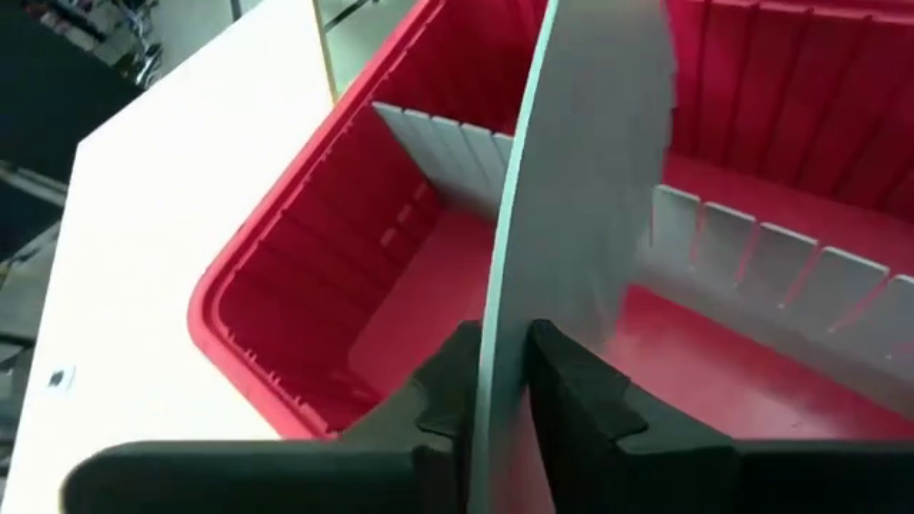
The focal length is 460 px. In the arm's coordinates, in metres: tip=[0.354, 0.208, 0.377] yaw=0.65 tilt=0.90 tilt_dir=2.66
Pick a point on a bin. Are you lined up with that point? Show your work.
Bin: at (340, 286)
Spot straight below the gripper: (669, 440)
Gap right in the image ≈ -0.284 m
Gap up in the image ≈ 0.154 m
Image right, in the arm's axes = (cos(yaw), sin(yaw)) = (cos(0.65), sin(0.65)) = (0.796, 0.605)
Image up, in the arm's axes = (-sin(yaw), cos(yaw)) = (-0.605, 0.796)
Move = gap right * image right + gap up * image up = -0.284 * (0.796, 0.605) + 0.154 * (-0.605, 0.796) = (-0.319, -0.049) m
Goal = tip + move = (0.354, 0.208) + (-0.319, -0.049) = (0.035, 0.159) m
Distance to move = sqrt((-0.319)^2 + (-0.049)^2) = 0.323 m
Lined up (within 0.02 m)? 0.323 >= 0.02, so no
